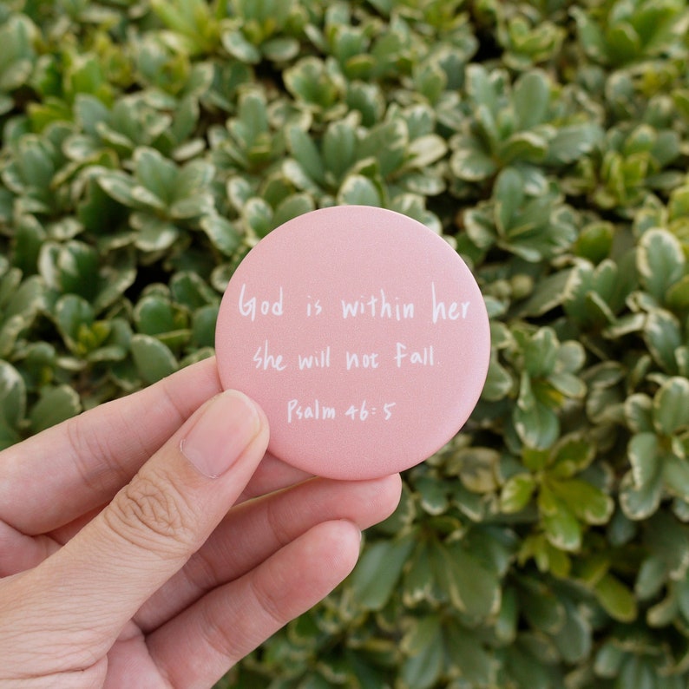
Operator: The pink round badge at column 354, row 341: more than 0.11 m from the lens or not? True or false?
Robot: True.
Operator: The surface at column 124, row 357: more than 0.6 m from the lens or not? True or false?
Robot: False.
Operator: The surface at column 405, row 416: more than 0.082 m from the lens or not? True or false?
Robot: True.
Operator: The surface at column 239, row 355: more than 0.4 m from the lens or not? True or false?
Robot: False.
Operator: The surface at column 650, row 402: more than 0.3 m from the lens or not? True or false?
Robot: False.
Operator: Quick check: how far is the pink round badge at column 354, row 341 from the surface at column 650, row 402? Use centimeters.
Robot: 7.7
